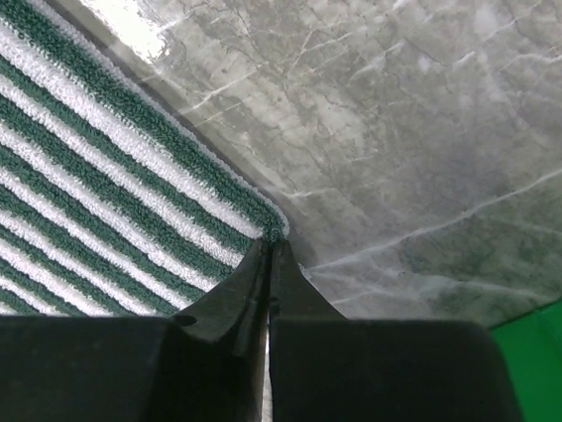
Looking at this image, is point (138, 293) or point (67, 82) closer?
point (67, 82)

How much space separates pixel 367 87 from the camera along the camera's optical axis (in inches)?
4.63

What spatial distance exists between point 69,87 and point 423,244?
13.3cm

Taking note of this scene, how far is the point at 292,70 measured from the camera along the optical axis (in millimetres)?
117

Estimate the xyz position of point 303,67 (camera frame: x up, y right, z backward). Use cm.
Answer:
(4.3, 0.7, -11.6)

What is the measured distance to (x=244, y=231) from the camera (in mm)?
146

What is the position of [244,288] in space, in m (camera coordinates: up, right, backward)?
(-0.019, -0.009, -0.095)

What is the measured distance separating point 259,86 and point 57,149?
0.238 feet

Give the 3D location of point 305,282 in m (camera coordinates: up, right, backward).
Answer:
(-0.018, 0.006, -0.099)

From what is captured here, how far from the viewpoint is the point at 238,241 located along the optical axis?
5.82 inches

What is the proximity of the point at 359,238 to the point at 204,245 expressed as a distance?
59 millimetres

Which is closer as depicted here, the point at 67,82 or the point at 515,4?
the point at 515,4

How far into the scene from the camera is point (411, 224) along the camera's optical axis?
0.142m

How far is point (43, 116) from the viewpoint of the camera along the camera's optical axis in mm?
127

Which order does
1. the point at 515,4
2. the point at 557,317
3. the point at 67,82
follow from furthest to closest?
1. the point at 557,317
2. the point at 67,82
3. the point at 515,4

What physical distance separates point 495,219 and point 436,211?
0.069 ft

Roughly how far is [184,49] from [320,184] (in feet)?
0.203

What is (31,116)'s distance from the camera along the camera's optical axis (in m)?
0.128

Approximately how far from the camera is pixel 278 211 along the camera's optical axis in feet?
0.472

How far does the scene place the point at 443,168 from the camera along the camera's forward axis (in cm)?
12.9

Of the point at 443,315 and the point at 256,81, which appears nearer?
the point at 256,81

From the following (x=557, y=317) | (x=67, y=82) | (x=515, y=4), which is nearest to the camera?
(x=515, y=4)

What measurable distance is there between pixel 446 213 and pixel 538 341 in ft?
0.193
